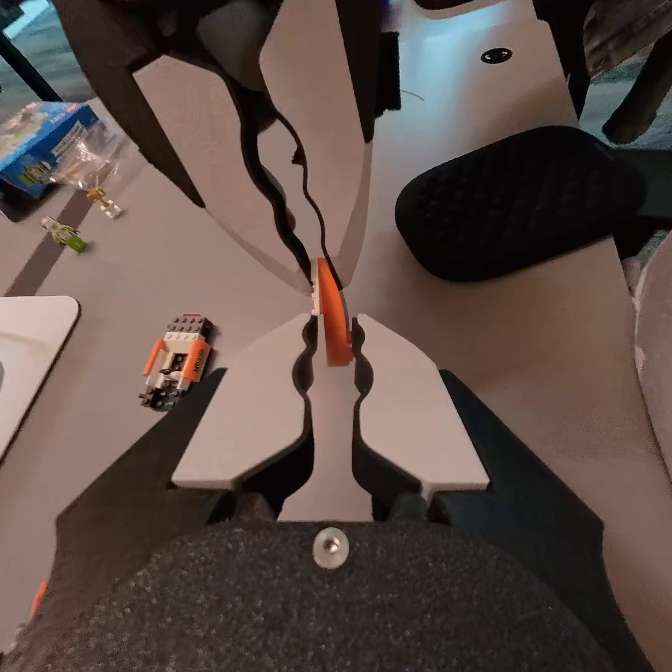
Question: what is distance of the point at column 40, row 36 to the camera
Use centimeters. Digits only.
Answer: 335.6

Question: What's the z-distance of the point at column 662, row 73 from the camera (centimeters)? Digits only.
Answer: 59.4

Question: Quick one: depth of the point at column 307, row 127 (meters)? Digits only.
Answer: 0.102

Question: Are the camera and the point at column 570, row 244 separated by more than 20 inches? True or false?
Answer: False

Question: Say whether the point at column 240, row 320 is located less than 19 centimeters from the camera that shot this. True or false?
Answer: False

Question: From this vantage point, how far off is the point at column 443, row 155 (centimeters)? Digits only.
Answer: 31.6

